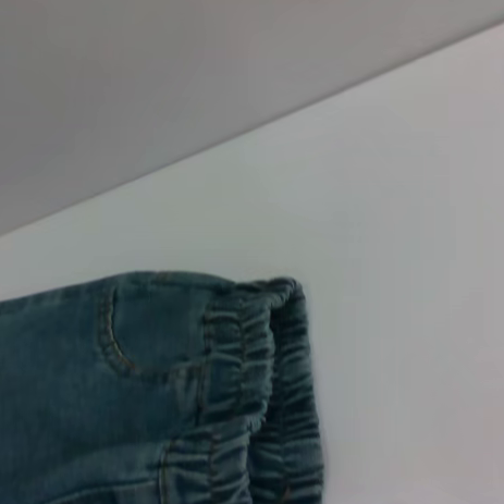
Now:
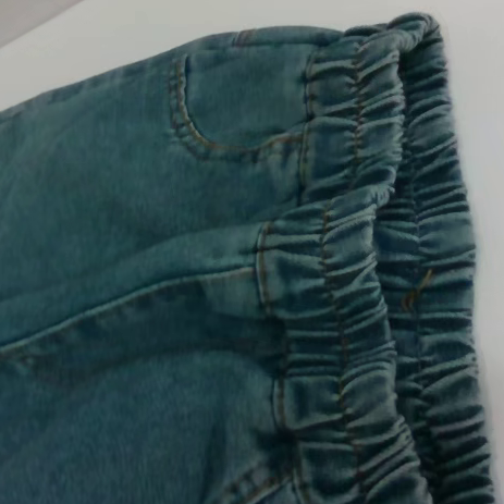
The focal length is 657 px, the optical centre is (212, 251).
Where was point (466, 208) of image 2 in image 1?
[317, 434]
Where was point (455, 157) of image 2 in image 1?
[311, 392]
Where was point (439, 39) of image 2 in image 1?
[302, 297]
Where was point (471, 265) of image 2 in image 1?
[320, 482]
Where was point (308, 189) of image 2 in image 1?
[204, 412]
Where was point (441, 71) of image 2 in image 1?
[303, 322]
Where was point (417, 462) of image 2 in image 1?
out of view
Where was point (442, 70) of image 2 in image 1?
[303, 321]
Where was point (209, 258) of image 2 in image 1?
[122, 471]
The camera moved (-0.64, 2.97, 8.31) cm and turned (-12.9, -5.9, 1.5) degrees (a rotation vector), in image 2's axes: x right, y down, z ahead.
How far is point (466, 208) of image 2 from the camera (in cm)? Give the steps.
Same point in image 1: (317, 434)
Lens distortion: small
Corrected for the turn = (317, 434) rotated by (12.9, 5.9, -1.5) degrees = (386, 280)
Parallax in x = 386 − 466 = -80 px
Pixels from centre = 386 − 212 = 174 px
Depth = (focal length × move right − pixels from centre × move ahead) / parallax = (657 × (-0.64) − 174 × 8.31) / (-80) = (-420.48 − 1445.94) / (-80) = -1866.42 / (-80) = 23.3 cm
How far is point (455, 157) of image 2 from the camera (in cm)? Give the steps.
Same point in image 1: (311, 392)
Lens distortion: small
Corrected for the turn = (311, 392) rotated by (12.9, 5.9, -1.5) degrees = (381, 240)
Parallax in y = 240 − 157 = 83 px
Pixels from centre = 240 − 251 = -11 px
Depth = (focal length × move down − pixels from centre × move ahead) / parallax = (657 × 2.97 − (-11) × 8.31) / 83 = (1951.29 − (-91.41)) / 83 = 2042.7 / 83 = 24.6 cm
